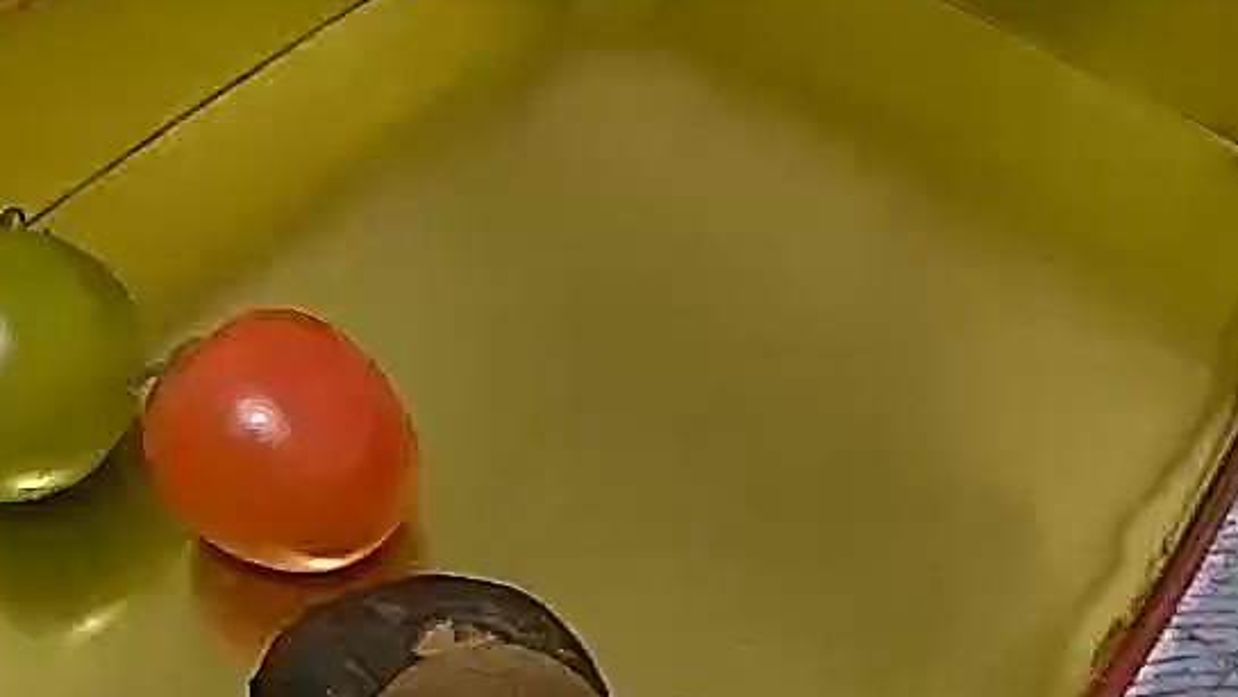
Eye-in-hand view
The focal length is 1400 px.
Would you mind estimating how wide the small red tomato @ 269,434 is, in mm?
30
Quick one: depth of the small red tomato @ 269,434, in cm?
16.5
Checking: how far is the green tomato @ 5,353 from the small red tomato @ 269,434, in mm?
36
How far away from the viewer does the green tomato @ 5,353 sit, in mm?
169
